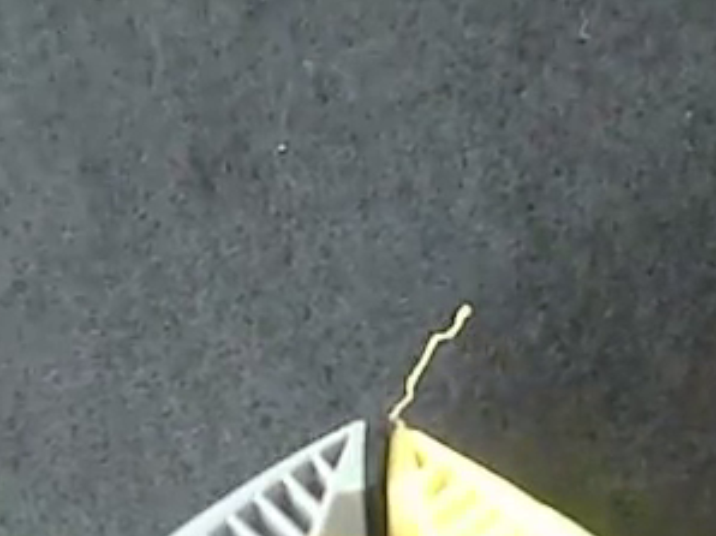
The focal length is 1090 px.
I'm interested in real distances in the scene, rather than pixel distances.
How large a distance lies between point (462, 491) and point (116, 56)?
8.5 centimetres

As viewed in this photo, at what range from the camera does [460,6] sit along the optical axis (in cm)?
14.3

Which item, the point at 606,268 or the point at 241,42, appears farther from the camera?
the point at 241,42

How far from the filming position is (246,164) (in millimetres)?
153

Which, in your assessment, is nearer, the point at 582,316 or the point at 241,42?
the point at 582,316

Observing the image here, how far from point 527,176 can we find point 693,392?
3.4cm

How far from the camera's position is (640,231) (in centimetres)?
13.2

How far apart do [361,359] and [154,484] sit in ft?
0.117

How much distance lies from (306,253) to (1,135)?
54 mm

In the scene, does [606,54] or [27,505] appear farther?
[27,505]

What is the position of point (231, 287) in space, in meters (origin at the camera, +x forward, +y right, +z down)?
(0.153, -0.017, 0.003)

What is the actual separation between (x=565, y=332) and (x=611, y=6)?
0.041 metres

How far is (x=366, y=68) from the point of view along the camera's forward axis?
0.483 feet

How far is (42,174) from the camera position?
0.166m

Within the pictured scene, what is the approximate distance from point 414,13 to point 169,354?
5.8cm

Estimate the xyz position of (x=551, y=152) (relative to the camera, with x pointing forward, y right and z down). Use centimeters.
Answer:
(13.7, 2.4, -1.5)

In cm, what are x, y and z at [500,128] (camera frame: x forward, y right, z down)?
(14.0, 1.8, -1.8)

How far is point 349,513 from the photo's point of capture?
0.379ft

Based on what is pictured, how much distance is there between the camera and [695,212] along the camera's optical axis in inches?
5.12

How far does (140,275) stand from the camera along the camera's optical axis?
158 mm

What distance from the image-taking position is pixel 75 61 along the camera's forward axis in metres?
0.165
